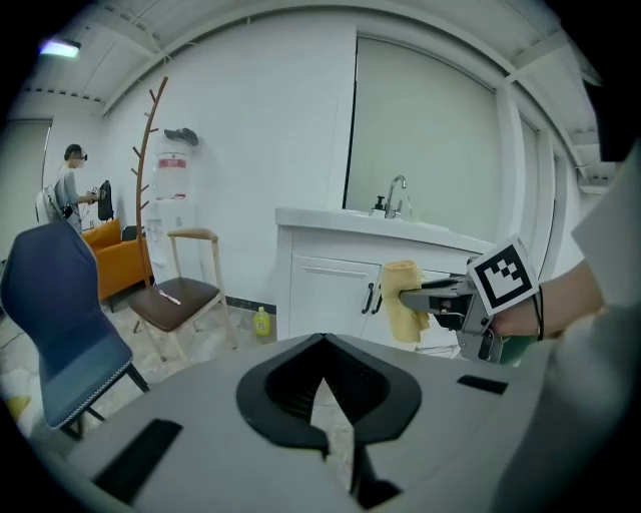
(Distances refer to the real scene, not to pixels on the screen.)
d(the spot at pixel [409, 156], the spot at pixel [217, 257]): 136.3 centimeters
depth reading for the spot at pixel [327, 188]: 85.0 centimeters
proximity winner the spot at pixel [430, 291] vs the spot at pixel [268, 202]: the spot at pixel [430, 291]
